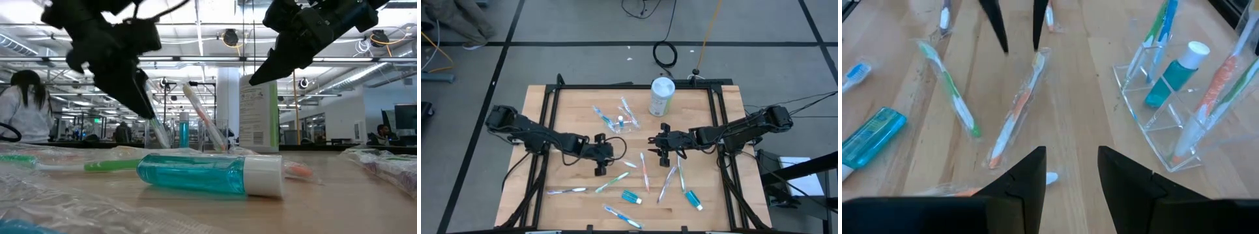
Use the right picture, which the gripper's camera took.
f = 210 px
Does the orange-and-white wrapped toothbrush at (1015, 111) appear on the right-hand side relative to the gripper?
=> no
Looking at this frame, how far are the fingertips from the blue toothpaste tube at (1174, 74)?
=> Straight-line range from the fingertips to the blue toothpaste tube at (1174, 74): 0.197 metres.
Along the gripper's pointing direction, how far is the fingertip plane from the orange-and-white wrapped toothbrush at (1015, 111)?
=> Ignoring sideways offset, the orange-and-white wrapped toothbrush at (1015, 111) is ahead of the fingertips along the tool axis by 0.164 metres.
